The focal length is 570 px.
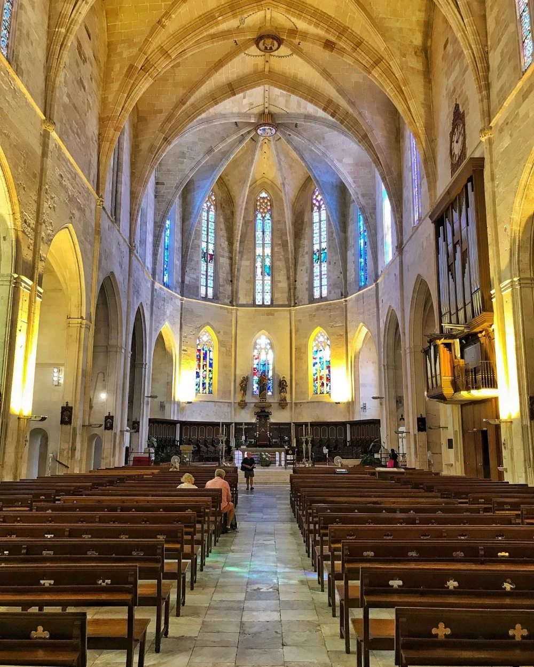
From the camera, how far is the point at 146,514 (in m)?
6.41

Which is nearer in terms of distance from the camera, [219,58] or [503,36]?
[503,36]

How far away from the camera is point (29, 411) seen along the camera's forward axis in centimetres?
1436

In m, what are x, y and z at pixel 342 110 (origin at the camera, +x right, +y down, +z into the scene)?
(3.32, -9.87, 25.27)

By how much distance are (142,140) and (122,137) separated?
5.52 ft

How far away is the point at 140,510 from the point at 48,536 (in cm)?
176

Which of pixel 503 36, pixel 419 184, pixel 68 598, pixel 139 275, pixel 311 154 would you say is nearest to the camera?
pixel 68 598

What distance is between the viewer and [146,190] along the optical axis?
2506 cm

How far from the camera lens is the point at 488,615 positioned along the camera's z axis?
9.43 feet

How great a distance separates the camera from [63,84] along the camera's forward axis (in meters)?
16.6

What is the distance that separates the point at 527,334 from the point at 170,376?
22404 mm

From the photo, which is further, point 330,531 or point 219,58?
point 219,58

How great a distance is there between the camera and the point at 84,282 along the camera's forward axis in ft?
61.9

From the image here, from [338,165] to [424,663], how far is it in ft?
95.8

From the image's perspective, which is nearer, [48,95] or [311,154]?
[48,95]

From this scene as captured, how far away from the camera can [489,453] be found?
16125 millimetres

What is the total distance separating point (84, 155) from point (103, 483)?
456 inches

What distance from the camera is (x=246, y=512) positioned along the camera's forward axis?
14383 millimetres

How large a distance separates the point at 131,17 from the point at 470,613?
72.2 feet

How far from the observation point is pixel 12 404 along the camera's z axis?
13508mm

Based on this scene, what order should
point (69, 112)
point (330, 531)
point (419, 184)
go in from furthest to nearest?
point (419, 184) > point (69, 112) > point (330, 531)

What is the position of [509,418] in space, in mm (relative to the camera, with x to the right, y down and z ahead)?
(5875, 2062, 13812)

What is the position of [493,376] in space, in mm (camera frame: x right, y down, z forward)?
(5737, 1091, 14477)
